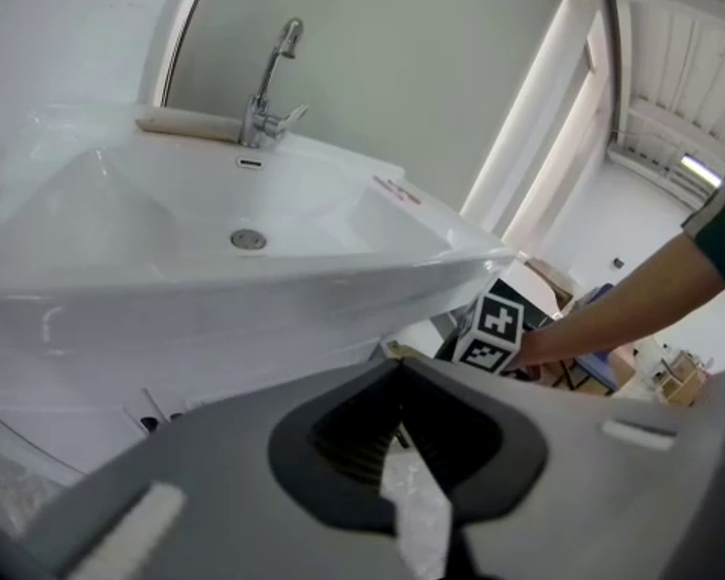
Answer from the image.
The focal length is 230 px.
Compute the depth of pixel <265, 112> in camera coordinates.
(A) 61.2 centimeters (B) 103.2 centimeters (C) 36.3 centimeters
(C) 36.3 centimeters
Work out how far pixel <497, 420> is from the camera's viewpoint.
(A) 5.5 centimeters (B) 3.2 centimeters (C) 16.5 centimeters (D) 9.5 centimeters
(A) 5.5 centimeters
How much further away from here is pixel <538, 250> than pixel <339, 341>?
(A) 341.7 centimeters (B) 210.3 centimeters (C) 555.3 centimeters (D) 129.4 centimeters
(B) 210.3 centimeters
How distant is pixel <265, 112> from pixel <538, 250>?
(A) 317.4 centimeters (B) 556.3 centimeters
(A) 317.4 centimeters
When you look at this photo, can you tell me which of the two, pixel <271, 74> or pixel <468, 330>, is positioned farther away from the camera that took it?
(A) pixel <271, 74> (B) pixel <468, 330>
(A) pixel <271, 74>
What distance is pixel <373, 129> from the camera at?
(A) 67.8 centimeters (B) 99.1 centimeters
(A) 67.8 centimeters
